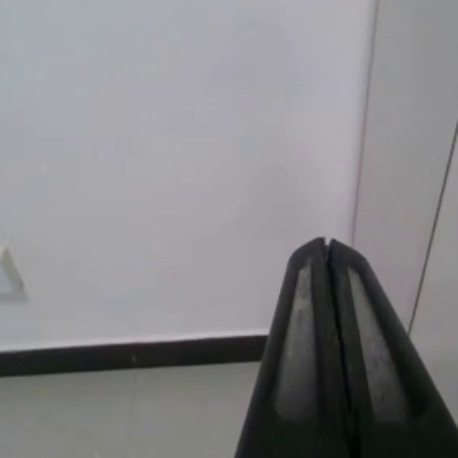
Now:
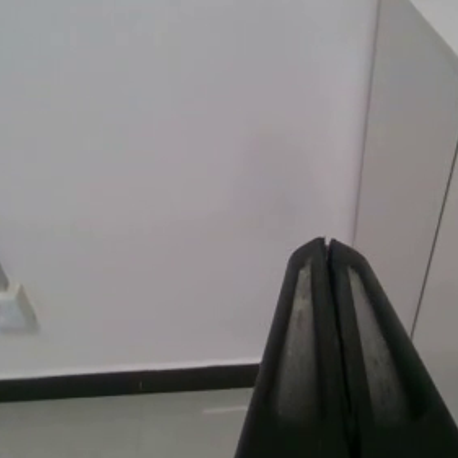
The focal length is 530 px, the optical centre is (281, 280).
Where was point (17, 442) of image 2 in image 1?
[5, 418]
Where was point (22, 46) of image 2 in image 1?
out of view
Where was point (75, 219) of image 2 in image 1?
[63, 173]
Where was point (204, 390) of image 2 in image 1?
[202, 364]
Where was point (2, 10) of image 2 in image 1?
out of view
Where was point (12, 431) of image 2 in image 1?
[0, 407]
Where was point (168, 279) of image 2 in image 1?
[163, 242]
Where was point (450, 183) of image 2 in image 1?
out of view
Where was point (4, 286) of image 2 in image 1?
out of view
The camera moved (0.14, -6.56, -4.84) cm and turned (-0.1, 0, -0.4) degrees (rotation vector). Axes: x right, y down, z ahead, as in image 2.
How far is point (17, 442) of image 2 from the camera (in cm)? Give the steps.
Same point in image 1: (5, 418)
Lens distortion: small
With the camera's turn undone = (5, 418) rotated by (0.1, 0, 0.4) degrees = (4, 415)
Parallax in y = 415 - 442 = -27 px
Pixels from centre = 415 - 280 = 135 px
Depth = (focal length * move down - pixels from centre * move ahead) / parallax = (530 * (-6.56) - 135 * (-4.84)) / (-27) = (-3476.8 - (-653.4)) / (-27) = -2823.4 / (-27) = 104.6 cm
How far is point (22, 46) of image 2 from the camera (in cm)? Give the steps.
Same point in image 1: out of view, so can't triangulate
Estimated depth ~ 66.3 cm
